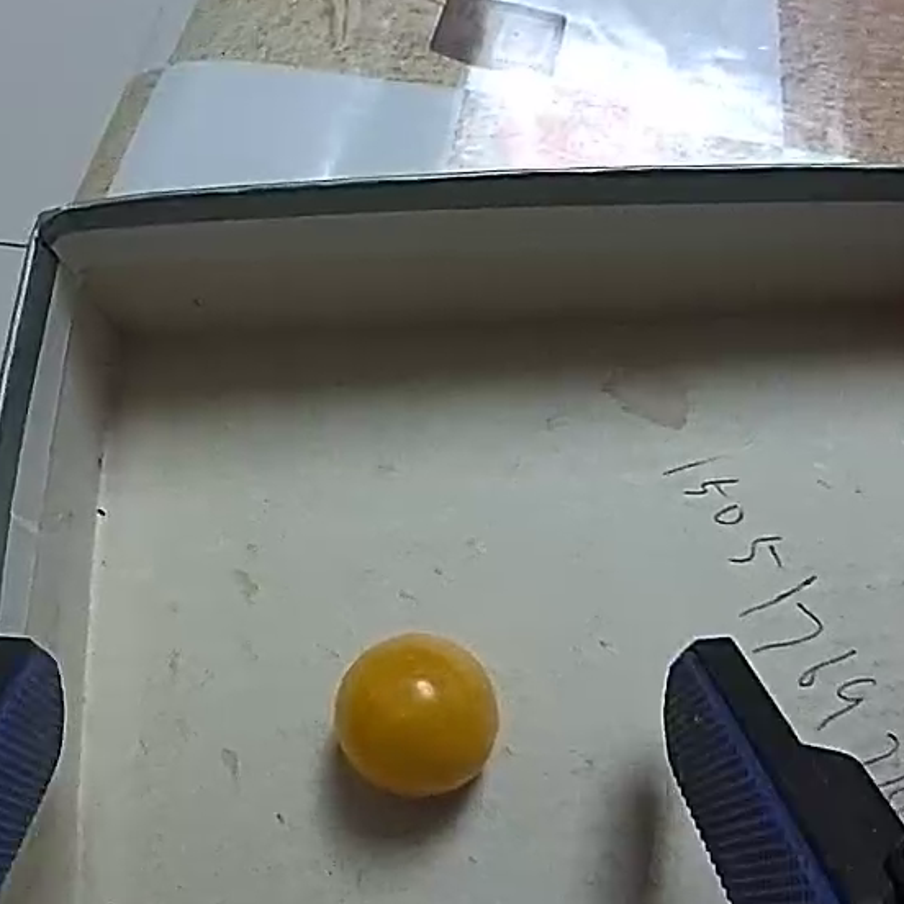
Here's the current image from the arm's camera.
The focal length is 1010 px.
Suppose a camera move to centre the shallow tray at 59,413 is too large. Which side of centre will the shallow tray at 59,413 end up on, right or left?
right

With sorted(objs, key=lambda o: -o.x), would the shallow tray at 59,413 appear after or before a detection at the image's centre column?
after

